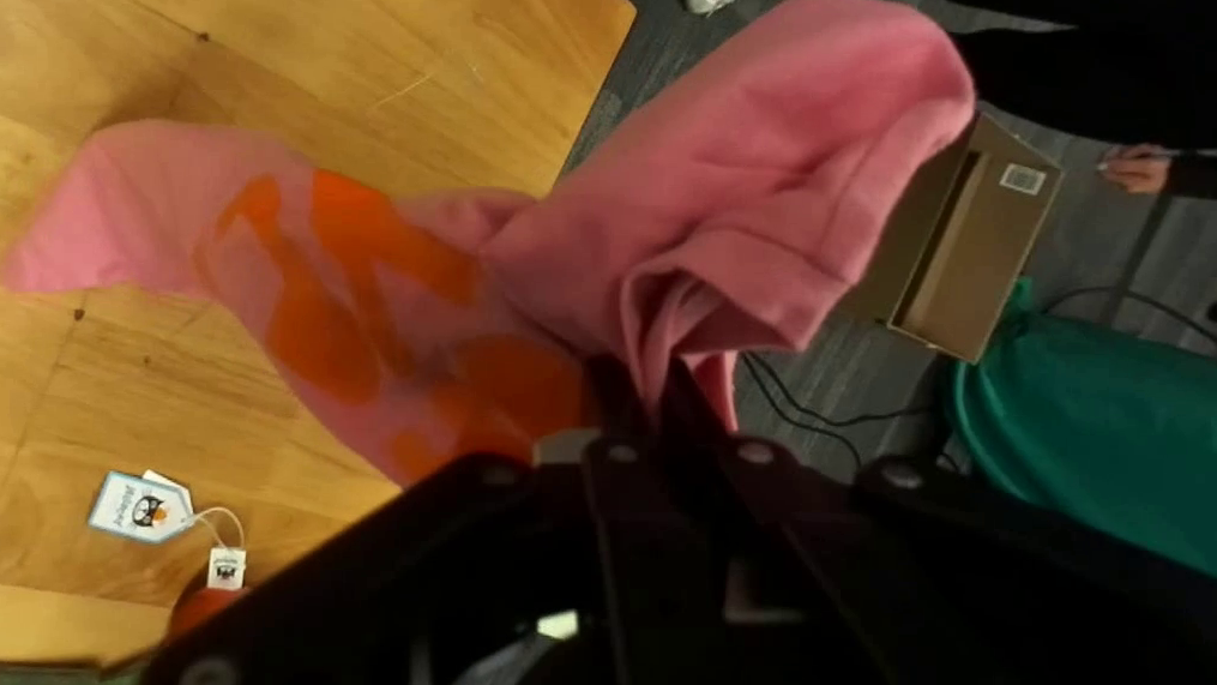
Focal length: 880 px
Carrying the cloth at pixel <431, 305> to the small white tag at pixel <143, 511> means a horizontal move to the left in the frame.
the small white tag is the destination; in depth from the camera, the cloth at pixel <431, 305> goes farther
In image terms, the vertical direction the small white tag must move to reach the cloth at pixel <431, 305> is up.
